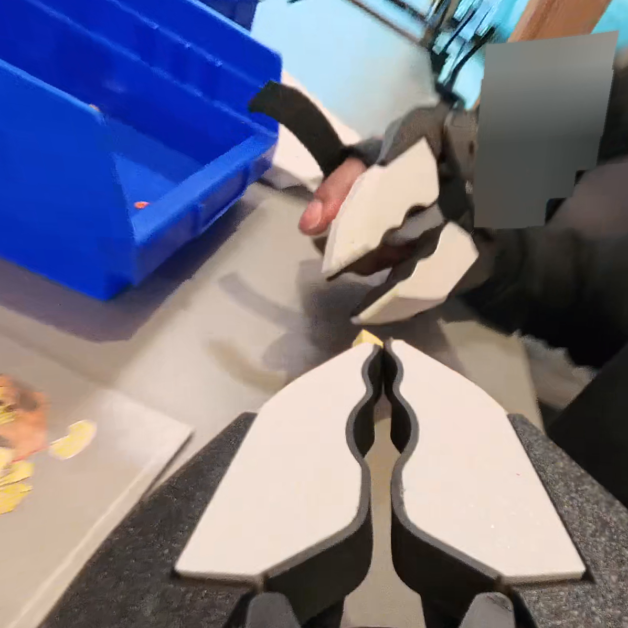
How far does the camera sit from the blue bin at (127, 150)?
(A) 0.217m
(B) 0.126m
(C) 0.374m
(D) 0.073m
C
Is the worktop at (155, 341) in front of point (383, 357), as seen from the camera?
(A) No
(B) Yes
A
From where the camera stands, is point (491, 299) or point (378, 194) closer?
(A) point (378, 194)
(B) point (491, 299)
A
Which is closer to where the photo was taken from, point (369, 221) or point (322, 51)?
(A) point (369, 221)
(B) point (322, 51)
A
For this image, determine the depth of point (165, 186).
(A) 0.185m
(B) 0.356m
B
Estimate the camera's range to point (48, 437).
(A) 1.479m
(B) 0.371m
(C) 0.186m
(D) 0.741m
C
